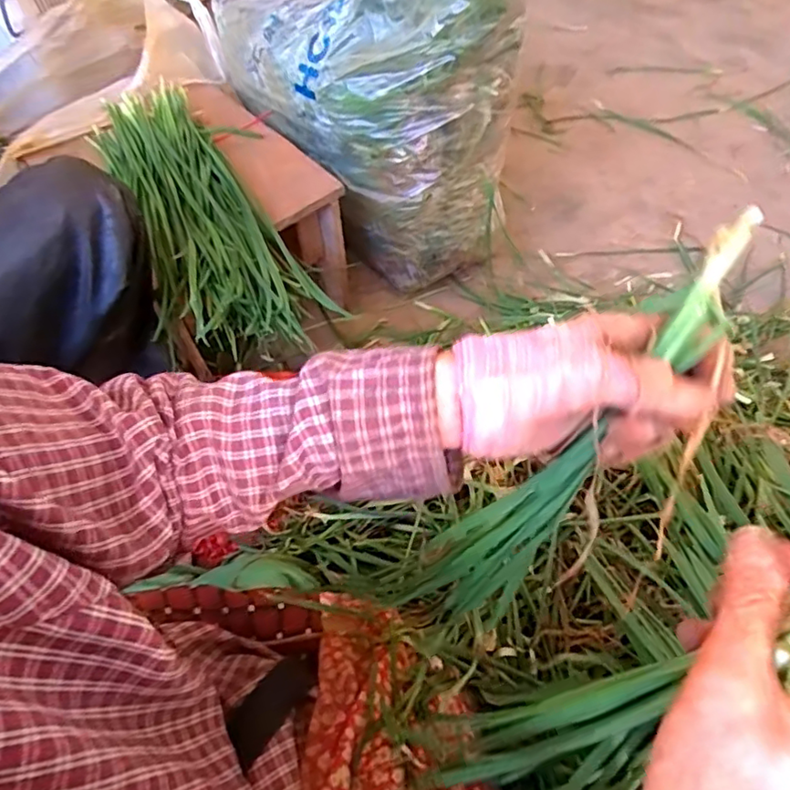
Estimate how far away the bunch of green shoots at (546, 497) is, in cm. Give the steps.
Edge pixels: (758, 208), (445, 605)
True size ≈ 29.0 cm
Size in the image = √((758 - 445)² + (605 - 208)²) = 506 px
Focal length ≈ 570 px
Depth = focal length · true size / size in the image = 570 · 29.0 / 506 = 32.7 cm
